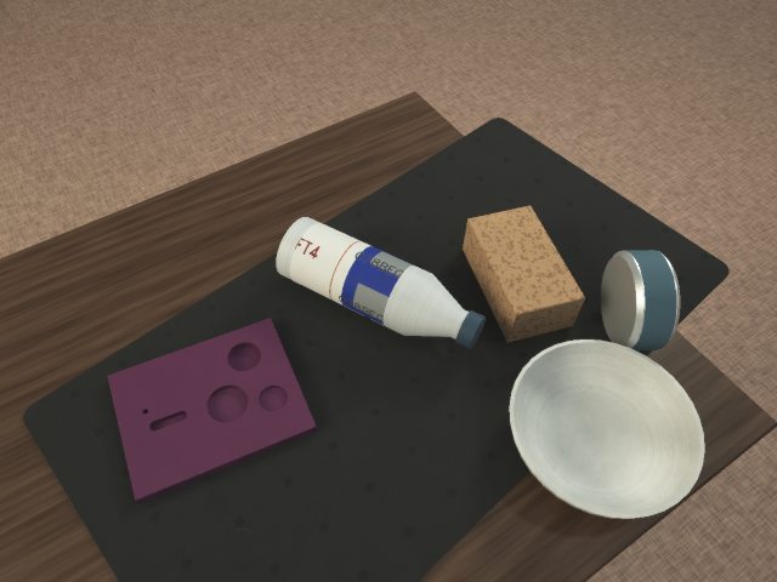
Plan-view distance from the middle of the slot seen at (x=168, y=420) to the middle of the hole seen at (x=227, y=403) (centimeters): 4.7
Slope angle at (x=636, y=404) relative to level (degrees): 32
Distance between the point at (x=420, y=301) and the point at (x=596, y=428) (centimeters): 17.5
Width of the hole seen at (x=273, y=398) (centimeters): 2.3
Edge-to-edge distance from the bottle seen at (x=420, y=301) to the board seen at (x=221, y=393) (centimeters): 4.0
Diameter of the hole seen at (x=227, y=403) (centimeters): 3.3
